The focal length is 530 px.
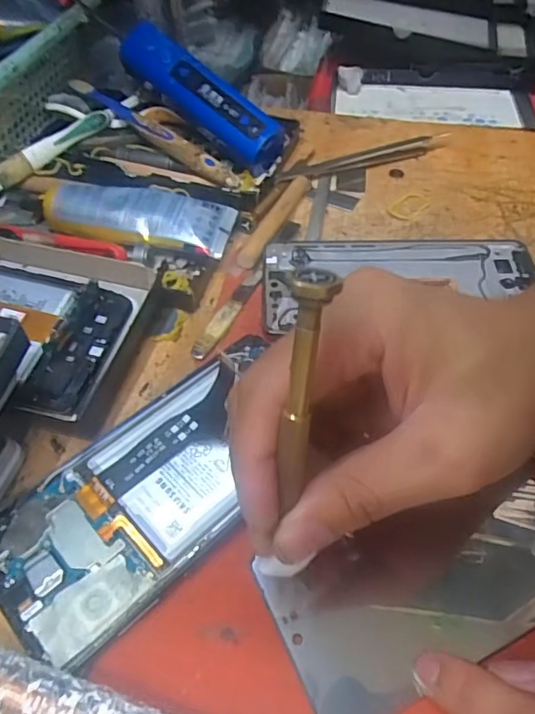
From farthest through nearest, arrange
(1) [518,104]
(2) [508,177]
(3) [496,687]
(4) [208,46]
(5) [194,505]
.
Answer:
(4) [208,46] → (1) [518,104] → (2) [508,177] → (5) [194,505] → (3) [496,687]

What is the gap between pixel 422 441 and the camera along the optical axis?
0.16 m

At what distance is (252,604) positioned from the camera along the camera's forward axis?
0.20 meters

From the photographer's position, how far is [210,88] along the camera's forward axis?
368mm

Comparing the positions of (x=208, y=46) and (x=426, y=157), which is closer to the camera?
(x=426, y=157)

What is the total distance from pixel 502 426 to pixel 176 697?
0.486 feet

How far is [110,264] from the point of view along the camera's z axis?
0.30 m

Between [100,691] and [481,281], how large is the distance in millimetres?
273

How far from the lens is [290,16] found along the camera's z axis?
76.2 centimetres

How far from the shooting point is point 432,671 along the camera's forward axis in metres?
0.18

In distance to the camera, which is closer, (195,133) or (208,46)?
(195,133)

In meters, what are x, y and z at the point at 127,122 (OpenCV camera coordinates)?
(-0.103, -0.173, 0.398)

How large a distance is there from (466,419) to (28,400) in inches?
7.26

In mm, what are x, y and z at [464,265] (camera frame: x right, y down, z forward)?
(118, -54, 314)

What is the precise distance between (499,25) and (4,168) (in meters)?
0.52

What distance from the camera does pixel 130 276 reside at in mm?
297

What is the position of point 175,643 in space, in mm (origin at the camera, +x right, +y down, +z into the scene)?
(-34, 107, 194)

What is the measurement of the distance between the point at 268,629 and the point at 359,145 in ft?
1.20

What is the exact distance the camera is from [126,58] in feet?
1.27

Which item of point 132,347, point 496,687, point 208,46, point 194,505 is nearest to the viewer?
point 496,687

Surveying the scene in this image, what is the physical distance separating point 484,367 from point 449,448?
1.07 inches

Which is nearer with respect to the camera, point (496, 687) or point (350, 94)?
point (496, 687)

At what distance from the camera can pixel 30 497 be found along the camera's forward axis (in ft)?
0.74
